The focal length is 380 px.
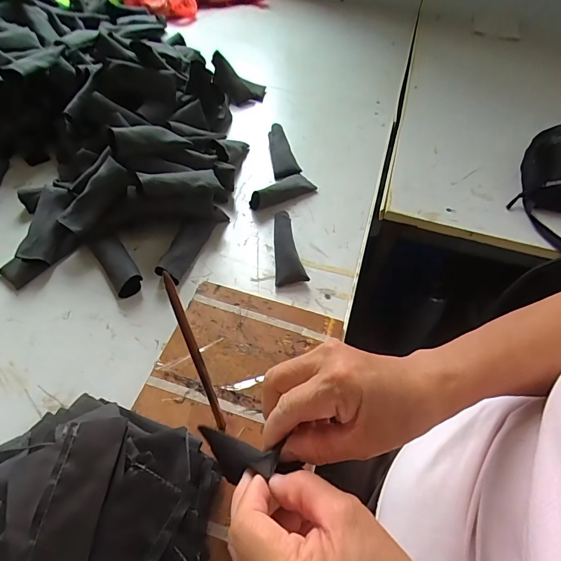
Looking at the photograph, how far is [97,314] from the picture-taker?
1.470ft

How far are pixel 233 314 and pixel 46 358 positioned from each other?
20.4 cm

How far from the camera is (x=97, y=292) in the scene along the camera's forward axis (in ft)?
1.520

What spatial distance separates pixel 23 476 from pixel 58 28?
2.349 ft

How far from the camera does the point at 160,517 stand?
0.923 ft

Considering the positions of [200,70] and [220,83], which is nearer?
[200,70]

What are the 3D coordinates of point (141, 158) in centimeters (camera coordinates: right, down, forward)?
(-17.6, -15.4, 48.8)

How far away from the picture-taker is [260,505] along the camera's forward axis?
19.2 cm

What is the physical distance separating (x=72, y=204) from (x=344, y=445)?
0.428 metres

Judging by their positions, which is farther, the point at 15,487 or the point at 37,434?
the point at 37,434

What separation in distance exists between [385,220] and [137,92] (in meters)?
0.409

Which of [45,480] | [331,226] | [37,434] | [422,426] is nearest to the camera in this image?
[422,426]

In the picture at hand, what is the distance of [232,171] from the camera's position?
1.832ft

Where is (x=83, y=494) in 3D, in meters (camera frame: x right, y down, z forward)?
(-0.147, 0.159, 0.285)

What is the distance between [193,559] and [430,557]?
0.555ft

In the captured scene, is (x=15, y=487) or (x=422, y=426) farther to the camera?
(x=15, y=487)

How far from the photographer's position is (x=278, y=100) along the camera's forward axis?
75.1cm

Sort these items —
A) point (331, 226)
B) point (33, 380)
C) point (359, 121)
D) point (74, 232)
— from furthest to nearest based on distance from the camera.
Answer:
point (359, 121)
point (331, 226)
point (74, 232)
point (33, 380)

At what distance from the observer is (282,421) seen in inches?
8.88

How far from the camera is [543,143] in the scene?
626mm

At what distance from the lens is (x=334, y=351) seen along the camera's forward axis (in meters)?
0.228

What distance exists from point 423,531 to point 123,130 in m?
0.505

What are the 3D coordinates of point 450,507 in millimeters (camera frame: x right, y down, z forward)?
(128, 171, 289)
